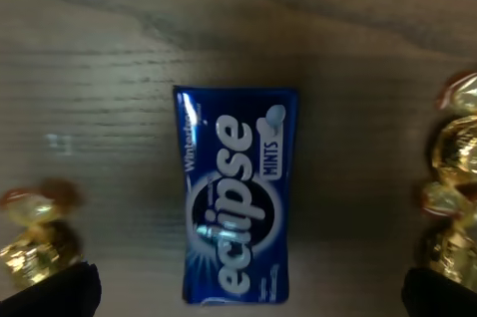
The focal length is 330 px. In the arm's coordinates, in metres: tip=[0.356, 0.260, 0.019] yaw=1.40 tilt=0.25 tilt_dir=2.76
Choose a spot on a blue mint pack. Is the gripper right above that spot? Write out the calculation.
Blue mint pack: at (236, 198)
Spot straight below the gripper: (254, 257)
Offset right in the picture: about -0.005 m
Offset up in the picture: about 0.019 m
Picture right, in the arm's axes = (cos(yaw), sin(yaw)) = (cos(1.40), sin(1.40)) = (0.170, 0.985)
Picture up, in the arm's axes = (-sin(yaw), cos(yaw)) = (-0.985, 0.170)
Move = offset right * picture right + offset up * picture up = -0.005 * (0.170, 0.985) + 0.019 * (-0.985, 0.170) = (-0.020, -0.002) m
New position = tip + move = (0.356, 0.260) + (-0.020, -0.002) = (0.336, 0.258) m
Length of the move = sqrt((-0.020)^2 + (-0.002)^2) = 0.02010 m
Lined up (within 0.02 m)? 0.02010 >= 0.02, so no
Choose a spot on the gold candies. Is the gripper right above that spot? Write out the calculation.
Gold candies: at (464, 147)
Spot straight below the gripper: (254, 257)
Offset right in the picture: about 0.075 m
Offset up in the picture: about 0.034 m
Picture right, in the arm's axes = (cos(yaw), sin(yaw)) = (cos(1.40), sin(1.40)) = (0.170, 0.985)
Picture up, in the arm's axes = (-sin(yaw), cos(yaw)) = (-0.985, 0.170)
Move = offset right * picture right + offset up * picture up = 0.075 * (0.170, 0.985) + 0.034 * (-0.985, 0.170) = (-0.021, 0.080) m
New position = tip + move = (0.356, 0.260) + (-0.021, 0.080) = (0.335, 0.340) m
Length of the move = sqrt((-0.021)^2 + 0.080^2) = 0.083 m
Lined up (within 0.02 m)? 0.083 >= 0.02, so no
